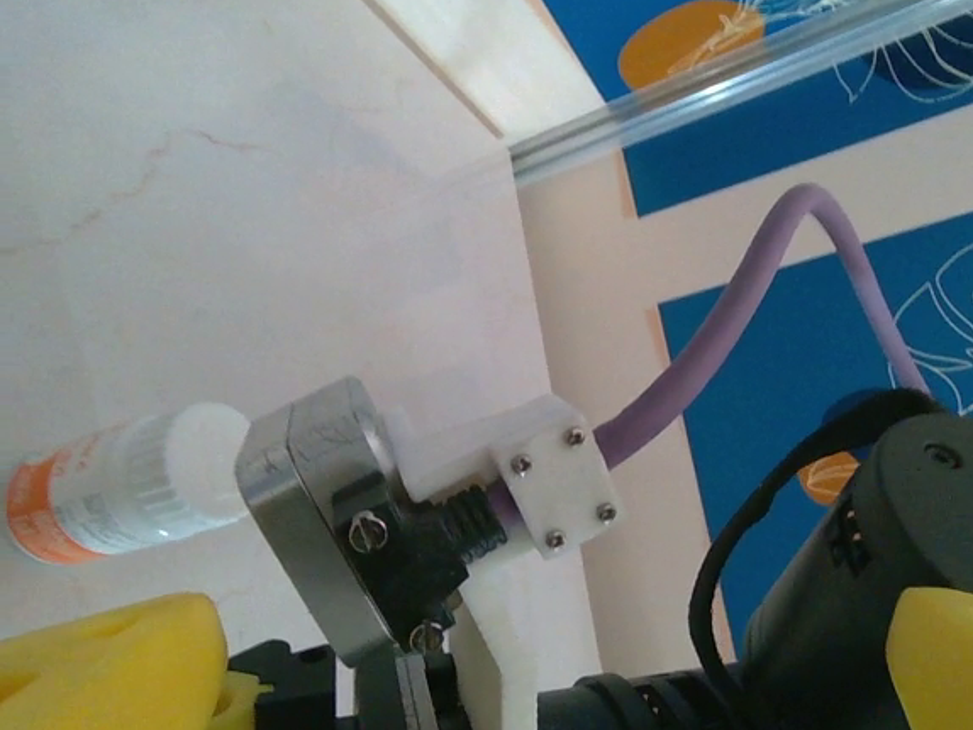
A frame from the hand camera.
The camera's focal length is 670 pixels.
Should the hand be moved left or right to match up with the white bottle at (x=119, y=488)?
left
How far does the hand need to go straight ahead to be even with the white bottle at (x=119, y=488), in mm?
about 100 mm
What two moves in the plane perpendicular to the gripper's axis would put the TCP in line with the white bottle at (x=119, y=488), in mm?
left: 134 mm, then down: 48 mm
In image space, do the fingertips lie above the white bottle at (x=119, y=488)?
no
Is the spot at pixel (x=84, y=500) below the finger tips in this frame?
no
